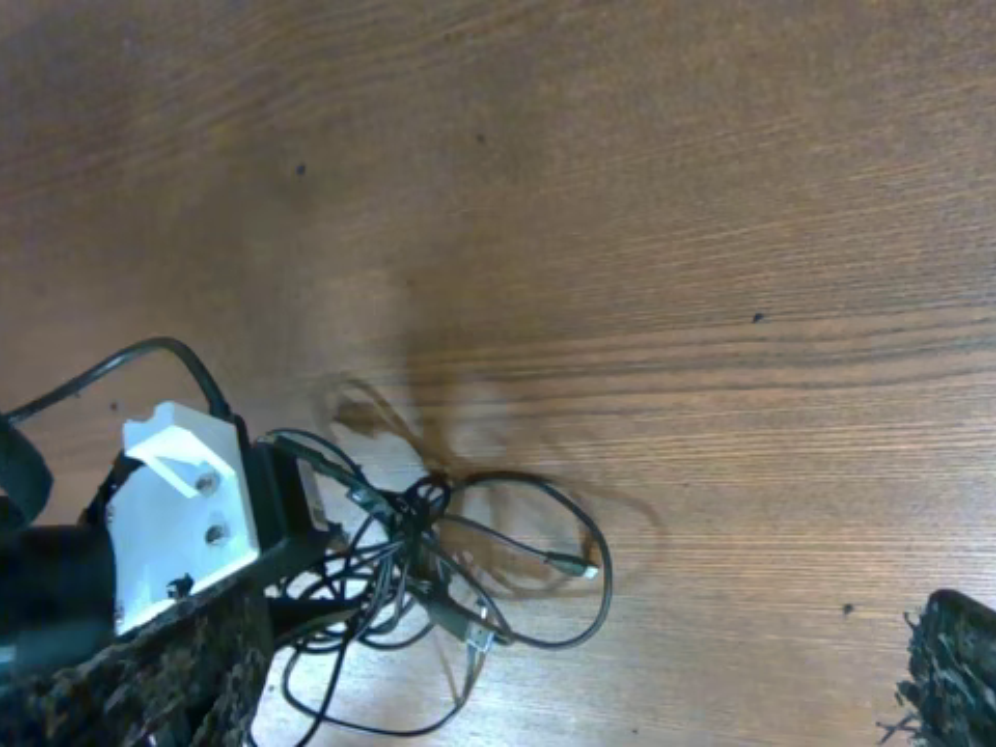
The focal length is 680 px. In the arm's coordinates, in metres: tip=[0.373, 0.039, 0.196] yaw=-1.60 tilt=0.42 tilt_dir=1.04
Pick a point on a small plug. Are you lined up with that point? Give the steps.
Small plug: at (561, 561)
Going straight down, the gripper lands at: (780, 351)
Gap right in the picture ≈ -0.103 m
Gap up in the picture ≈ -0.118 m
Picture right, in the arm's axes = (cos(yaw), sin(yaw)) = (cos(-1.60), sin(-1.60)) = (-0.029, -1.000)
Picture up, in the arm's axes = (-sin(yaw), cos(yaw)) = (1.000, -0.029)
Move = gap right × picture right + gap up × picture up = -0.103 × (-0.029, -1.000) + (-0.118) × (1.000, -0.029) = (-0.115, 0.106) m
Goal = tip + move = (0.373, 0.039) + (-0.115, 0.106) = (0.258, 0.145) m
Distance to move = √((-0.115)² + 0.106²) = 0.156 m
Lined up (within 0.02 m)? 0.156 ≥ 0.02, so no
